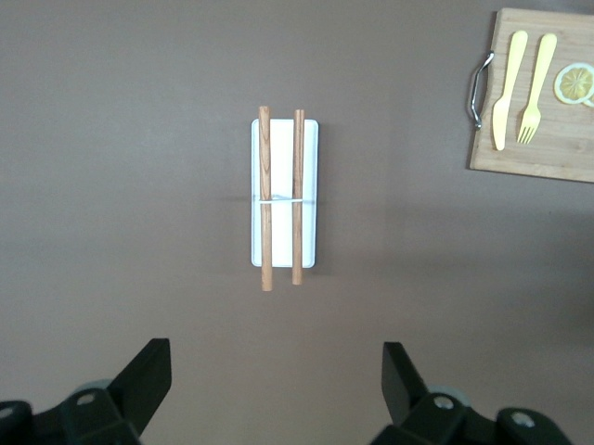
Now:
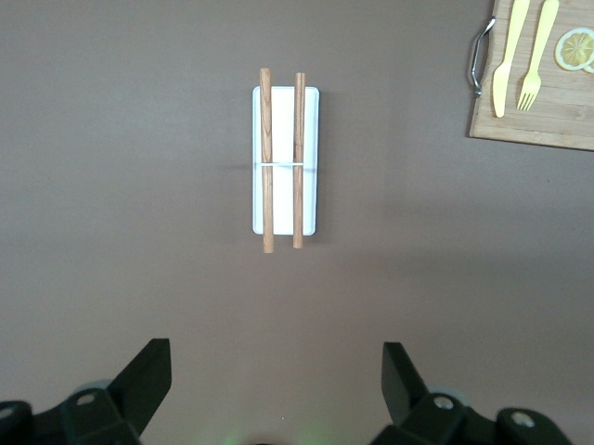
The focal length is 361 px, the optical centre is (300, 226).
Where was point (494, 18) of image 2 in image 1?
[492, 52]
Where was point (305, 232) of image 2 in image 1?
[305, 265]
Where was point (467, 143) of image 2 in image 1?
[468, 175]
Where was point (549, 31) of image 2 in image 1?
[548, 65]
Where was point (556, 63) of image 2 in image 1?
[555, 97]
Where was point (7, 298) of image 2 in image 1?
[0, 331]
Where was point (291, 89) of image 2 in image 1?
[291, 123]
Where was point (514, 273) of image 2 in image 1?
[517, 306]
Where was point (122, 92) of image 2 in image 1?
[120, 124]
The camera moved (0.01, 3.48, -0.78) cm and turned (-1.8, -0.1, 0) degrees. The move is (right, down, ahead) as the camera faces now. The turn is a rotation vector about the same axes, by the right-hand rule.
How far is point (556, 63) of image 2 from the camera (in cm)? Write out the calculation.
Match in image 1: (555, 97)
Lens distortion: small
Without the rotation = (555, 97) rotated by (1.8, 0.1, 0) degrees = (559, 84)
Shift in y = 84 - 63 = 21 px
Pixels from centre = 84 - 226 = -142 px
Depth = (focal length * move down - pixels from centre * move ahead) / shift = (361 * 3.48 - (-142) * (-0.78)) / 21 = (1256.28 - 110.76) / 21 = 1145.52 / 21 = 54.5 cm
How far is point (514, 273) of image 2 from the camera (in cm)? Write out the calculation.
Match in image 1: (517, 306)
Lens distortion: small
Without the rotation = (517, 306) rotated by (1.8, 0.1, 0) degrees = (516, 294)
Shift in y = 294 - 273 = 21 px
Pixels from centre = 294 - 226 = 68 px
Depth = (focal length * move down - pixels from centre * move ahead) / shift = (361 * 3.48 - 68 * (-0.78)) / 21 = (1256.28 - (-53.04)) / 21 = 1309.32 / 21 = 62.3 cm
